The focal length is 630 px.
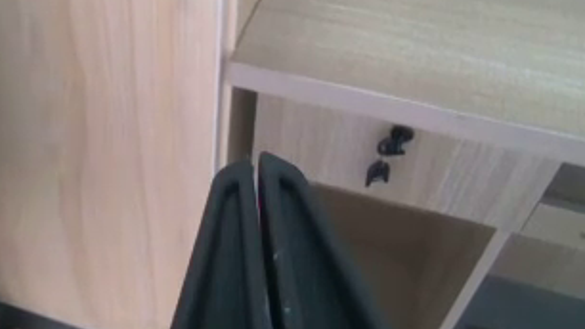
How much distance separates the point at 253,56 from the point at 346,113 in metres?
0.11

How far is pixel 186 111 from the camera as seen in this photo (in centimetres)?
64.9

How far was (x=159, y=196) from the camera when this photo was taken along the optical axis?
0.75 m

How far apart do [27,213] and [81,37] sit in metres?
0.33

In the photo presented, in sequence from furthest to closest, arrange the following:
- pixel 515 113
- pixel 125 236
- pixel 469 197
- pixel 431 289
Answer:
pixel 431 289 → pixel 125 236 → pixel 469 197 → pixel 515 113

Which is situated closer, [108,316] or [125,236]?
[125,236]

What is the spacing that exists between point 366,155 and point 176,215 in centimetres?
25.2

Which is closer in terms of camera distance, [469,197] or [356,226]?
[469,197]

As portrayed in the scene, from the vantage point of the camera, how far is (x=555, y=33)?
70.6 centimetres

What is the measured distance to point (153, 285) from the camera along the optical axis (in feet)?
2.90

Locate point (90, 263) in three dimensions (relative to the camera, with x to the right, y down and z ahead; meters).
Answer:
(-0.295, 0.145, 0.878)

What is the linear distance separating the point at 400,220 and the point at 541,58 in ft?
1.85

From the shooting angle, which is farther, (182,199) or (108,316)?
(108,316)

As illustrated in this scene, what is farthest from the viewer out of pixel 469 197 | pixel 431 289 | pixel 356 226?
pixel 356 226

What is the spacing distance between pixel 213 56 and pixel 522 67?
11.99 inches

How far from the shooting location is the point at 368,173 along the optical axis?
664 millimetres

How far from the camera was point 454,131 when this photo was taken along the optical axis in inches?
23.88

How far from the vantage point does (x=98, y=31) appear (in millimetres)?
599

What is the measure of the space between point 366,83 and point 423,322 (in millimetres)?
498

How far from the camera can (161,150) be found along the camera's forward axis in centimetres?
69.5

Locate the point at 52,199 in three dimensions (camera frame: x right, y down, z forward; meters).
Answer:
(-0.318, 0.047, 0.791)

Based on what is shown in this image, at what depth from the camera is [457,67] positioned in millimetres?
644

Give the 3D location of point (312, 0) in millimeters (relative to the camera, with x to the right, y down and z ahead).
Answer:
(20, -175, 695)
